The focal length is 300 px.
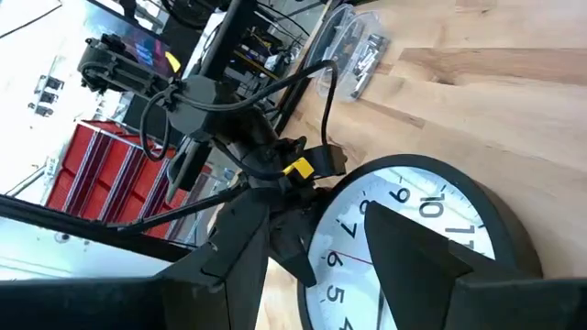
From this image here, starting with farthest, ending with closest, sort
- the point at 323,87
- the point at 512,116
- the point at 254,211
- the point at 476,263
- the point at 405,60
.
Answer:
1. the point at 323,87
2. the point at 405,60
3. the point at 512,116
4. the point at 254,211
5. the point at 476,263

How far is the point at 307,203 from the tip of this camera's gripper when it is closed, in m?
0.24

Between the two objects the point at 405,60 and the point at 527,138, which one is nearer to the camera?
the point at 527,138

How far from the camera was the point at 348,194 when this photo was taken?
326 millimetres

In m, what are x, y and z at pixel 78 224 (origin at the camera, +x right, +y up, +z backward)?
(-0.477, -0.131, -0.659)

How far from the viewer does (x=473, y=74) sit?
30.1cm

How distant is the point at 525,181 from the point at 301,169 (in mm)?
194

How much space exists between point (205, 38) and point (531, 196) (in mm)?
1149

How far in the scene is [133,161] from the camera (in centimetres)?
331.2

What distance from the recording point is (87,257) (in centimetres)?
356.2

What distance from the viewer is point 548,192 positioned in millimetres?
206

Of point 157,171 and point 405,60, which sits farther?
point 157,171

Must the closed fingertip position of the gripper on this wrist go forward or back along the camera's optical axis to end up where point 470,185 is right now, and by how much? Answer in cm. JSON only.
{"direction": "forward", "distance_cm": 10.5}

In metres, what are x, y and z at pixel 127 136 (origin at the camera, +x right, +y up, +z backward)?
(-1.846, 0.332, -3.317)

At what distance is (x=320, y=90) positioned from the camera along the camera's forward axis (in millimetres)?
623

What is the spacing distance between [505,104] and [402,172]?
107mm

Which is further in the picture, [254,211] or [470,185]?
[470,185]

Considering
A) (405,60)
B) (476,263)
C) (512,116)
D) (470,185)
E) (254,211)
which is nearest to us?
(476,263)

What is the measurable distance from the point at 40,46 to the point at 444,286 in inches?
159.89

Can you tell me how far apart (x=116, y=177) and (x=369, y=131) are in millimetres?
3533

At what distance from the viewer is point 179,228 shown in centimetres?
371.6

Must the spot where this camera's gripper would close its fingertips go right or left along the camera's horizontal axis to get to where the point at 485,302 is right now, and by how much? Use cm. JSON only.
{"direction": "right", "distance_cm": 2.2}

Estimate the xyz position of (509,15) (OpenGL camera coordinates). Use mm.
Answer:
(218, 150, -293)

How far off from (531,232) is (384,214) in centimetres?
18.2

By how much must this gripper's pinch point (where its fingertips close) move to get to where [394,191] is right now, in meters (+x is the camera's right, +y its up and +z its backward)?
(0.088, -0.006, -0.174)

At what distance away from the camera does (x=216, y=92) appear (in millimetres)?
308

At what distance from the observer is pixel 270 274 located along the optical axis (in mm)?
493
